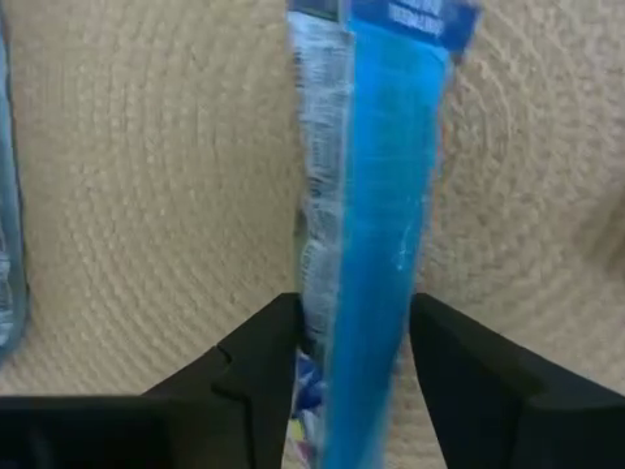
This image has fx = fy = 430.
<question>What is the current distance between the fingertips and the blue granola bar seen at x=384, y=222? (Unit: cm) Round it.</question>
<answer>Something like 3cm.</answer>
